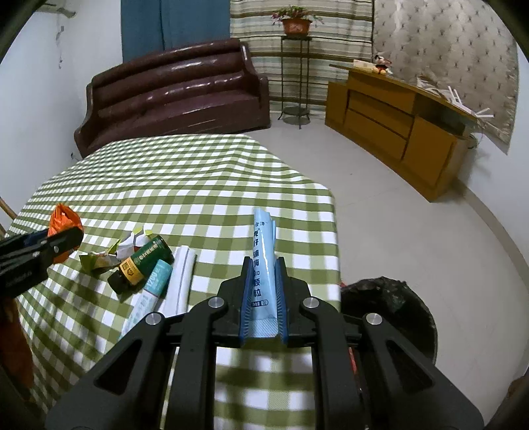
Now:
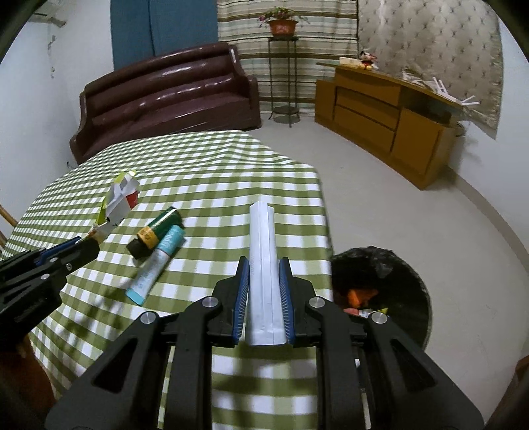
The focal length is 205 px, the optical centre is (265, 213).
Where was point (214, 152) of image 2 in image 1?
[215, 161]
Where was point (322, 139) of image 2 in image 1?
[332, 143]
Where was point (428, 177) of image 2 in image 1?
[438, 188]
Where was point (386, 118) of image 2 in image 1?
[399, 126]
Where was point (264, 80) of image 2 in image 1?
[276, 79]
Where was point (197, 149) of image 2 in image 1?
[198, 155]
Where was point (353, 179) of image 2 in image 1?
[362, 187]
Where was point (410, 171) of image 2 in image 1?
[420, 181]
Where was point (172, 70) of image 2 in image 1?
[181, 65]
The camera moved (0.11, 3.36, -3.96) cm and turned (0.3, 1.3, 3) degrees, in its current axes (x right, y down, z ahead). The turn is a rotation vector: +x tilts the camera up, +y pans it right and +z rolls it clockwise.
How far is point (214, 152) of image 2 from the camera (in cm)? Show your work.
In image 1: (215, 161)
Lens distortion: small
Corrected for the turn = (215, 161) rotated by (-0.3, -1.3, -3) degrees = (207, 165)
Shift in y = 165 - 152 = 13 px
Pixels from centre = 165 - 213 = -48 px
Depth = (focal length × move down - pixels from centre × move ahead) / shift = (205 × 3.36 - (-48) × (-3.96)) / 13 = (688.8 - 190.08) / 13 = 498.72 / 13 = 38.4 cm
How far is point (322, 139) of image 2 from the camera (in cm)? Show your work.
In image 1: (332, 143)
Lens distortion: too large to triangulate
Estimated depth ≈ 167.0 cm
